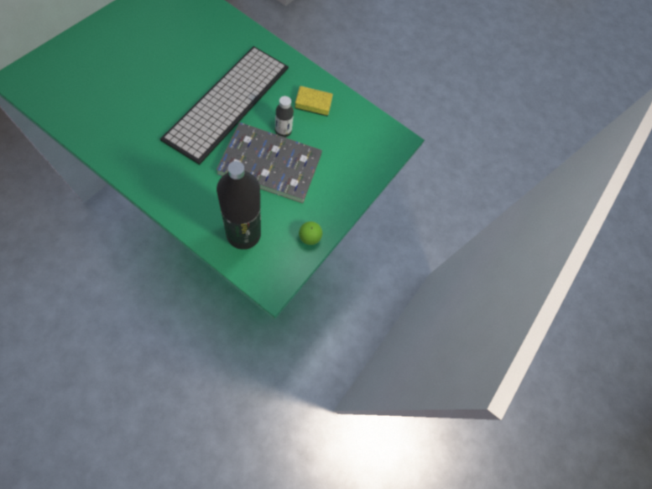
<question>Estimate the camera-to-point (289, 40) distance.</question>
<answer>2.27 m</answer>
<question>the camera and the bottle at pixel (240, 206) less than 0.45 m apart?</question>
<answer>No</answer>
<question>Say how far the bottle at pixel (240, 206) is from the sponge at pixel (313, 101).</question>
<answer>0.53 m</answer>
